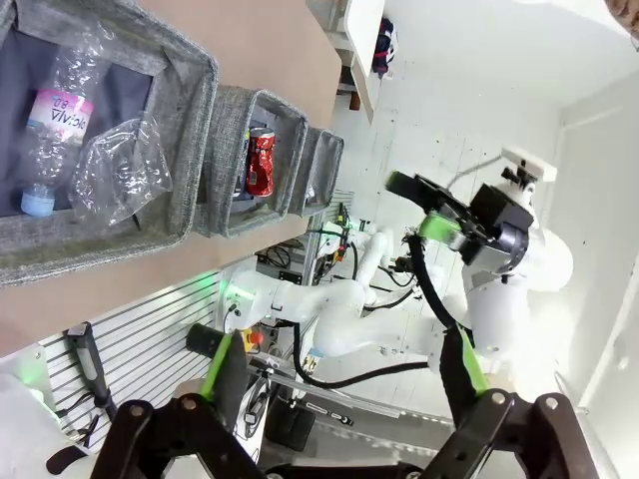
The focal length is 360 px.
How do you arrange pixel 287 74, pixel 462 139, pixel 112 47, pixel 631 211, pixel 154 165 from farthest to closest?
1. pixel 462 139
2. pixel 631 211
3. pixel 287 74
4. pixel 154 165
5. pixel 112 47

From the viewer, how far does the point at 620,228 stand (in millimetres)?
1791

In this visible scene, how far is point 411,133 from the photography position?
3399 mm

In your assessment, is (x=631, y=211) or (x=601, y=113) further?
(x=601, y=113)

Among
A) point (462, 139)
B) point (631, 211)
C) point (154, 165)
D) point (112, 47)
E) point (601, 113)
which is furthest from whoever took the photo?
point (462, 139)

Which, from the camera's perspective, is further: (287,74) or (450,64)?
(450,64)

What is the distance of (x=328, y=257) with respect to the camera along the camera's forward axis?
2.36 meters

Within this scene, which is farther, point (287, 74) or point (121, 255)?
point (287, 74)

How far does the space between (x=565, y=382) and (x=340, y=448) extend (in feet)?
7.78

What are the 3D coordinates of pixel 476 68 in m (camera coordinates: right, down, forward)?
(1.418, -1.629, 2.848)

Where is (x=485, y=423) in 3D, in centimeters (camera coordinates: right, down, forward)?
(4.7, 5.1, 8.8)

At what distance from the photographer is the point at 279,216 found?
2.390 ft

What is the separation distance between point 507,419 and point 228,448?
0.268ft

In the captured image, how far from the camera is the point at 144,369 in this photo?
722mm

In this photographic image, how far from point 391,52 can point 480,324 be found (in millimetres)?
2469

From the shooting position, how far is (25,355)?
1.252 ft

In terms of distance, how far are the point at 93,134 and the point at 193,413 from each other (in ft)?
1.09

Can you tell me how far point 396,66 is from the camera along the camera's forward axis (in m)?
3.30

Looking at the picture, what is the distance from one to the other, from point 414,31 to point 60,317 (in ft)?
9.99

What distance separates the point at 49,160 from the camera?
24.6 centimetres

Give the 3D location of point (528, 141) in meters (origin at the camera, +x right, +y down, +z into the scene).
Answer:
(2.071, -1.048, 3.132)

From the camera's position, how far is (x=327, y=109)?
43.00 inches

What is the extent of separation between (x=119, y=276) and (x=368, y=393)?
4.17 meters
